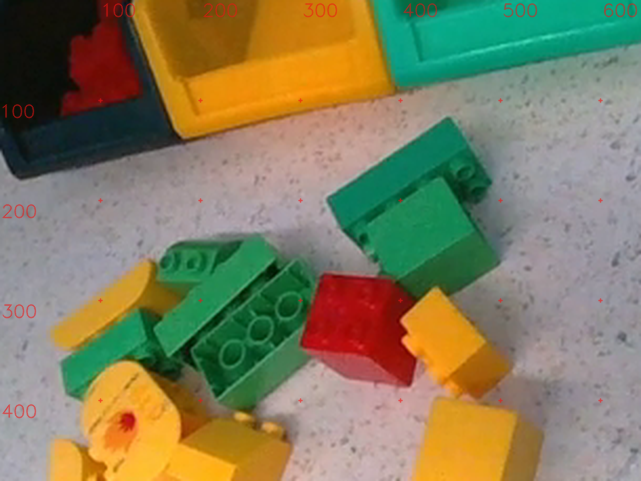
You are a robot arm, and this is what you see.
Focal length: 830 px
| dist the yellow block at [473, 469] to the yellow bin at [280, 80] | 0.207 m. |
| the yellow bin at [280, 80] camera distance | 0.391 m. |
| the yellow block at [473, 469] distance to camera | 0.268 m. |
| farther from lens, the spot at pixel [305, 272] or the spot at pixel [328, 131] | The spot at pixel [328, 131]. |
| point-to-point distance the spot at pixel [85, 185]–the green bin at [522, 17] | 0.282 m. |
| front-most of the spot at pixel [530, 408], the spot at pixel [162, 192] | The spot at pixel [530, 408]. |
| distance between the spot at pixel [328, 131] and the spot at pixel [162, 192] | 0.103 m. |
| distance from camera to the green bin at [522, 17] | 0.334 m. |
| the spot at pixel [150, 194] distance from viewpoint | 0.465 m. |
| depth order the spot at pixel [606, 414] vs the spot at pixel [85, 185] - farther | The spot at pixel [85, 185]. |
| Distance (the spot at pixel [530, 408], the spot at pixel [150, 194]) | 0.254 m. |
